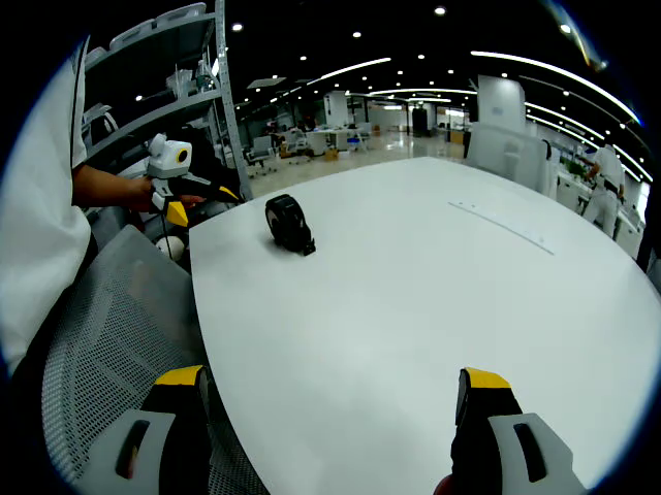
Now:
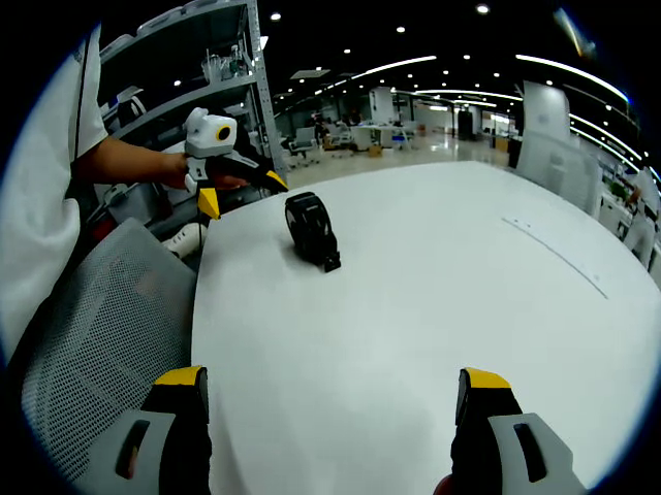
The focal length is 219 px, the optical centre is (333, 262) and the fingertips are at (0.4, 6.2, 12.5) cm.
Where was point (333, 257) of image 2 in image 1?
[310, 243]
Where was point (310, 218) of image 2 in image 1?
[289, 213]
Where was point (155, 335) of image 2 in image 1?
[162, 328]
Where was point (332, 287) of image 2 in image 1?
[311, 274]
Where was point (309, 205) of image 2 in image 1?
[287, 204]
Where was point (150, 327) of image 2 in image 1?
[156, 321]
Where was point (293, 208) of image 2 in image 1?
[274, 208]
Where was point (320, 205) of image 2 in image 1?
[295, 204]
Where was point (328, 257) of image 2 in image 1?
[306, 244]
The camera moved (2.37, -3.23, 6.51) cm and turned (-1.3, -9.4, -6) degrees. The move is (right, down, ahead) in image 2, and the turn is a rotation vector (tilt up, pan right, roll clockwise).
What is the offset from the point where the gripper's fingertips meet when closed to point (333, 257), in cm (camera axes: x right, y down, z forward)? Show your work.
Same point in image 1: (310, 243)
Lens distortion: small
Corrected for the turn = (310, 243) rotated by (1.3, 9.4, 6) degrees = (348, 238)
Disparity in y = 238 - 257 = -19 px
Pixels from centre = 238 - 262 = -24 px
Depth = (focal length * move down - pixels from centre * move ahead) / disparity = (219 * (-3.23) - (-24) * 6.51) / (-19) = (-707.37 - (-156.24)) / (-19) = -551.13 / (-19) = 29.0 cm
Right of the camera = (x - centre x) * depth / focal length = (333 - 333) * 29.0 / 219 = 0.0 cm
Down from the camera = (y - centre y) * depth / focal length = (257 - 262) * 29.0 / 219 = -0.7 cm
Offset = (right, down, depth) - fingertips = (0.0, -0.7, 29.0) - (0.4, 6.2, 12.5) = (-0.4, -6.9, 16.5) cm
Would closing now pinch that exact spot? no
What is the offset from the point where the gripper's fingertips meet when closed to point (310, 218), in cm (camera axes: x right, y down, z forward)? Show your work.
Same point in image 1: (289, 213)
Lens distortion: too large to triangulate
Depth by eye ≈ 27.6 cm
Right of the camera ≈ -3.0 cm
Down from the camera ≈ -5.7 cm
Offset = (right, down, depth) - fingertips = (-3.0, -5.7, 27.6) - (0.4, 6.2, 12.5) = (-3.4, -11.9, 15.1) cm
Would closing now pinch that exact spot? no
